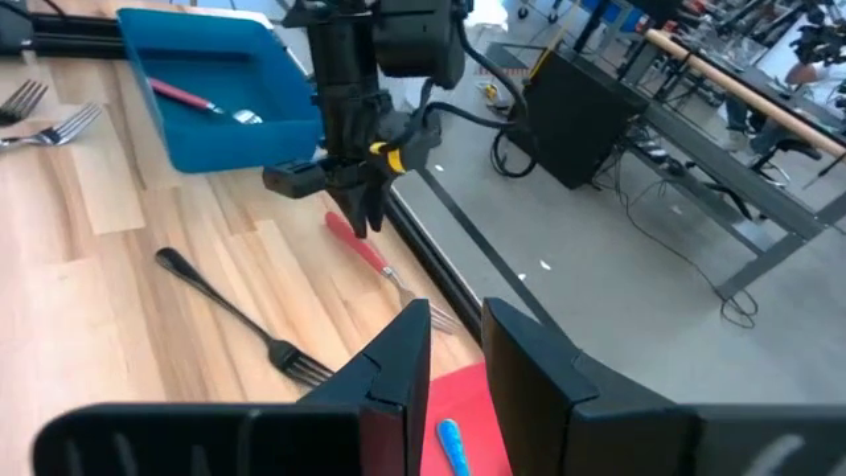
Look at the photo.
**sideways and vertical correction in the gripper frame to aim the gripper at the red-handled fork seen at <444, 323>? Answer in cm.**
right: 2, down: 19

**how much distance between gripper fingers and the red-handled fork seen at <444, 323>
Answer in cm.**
35

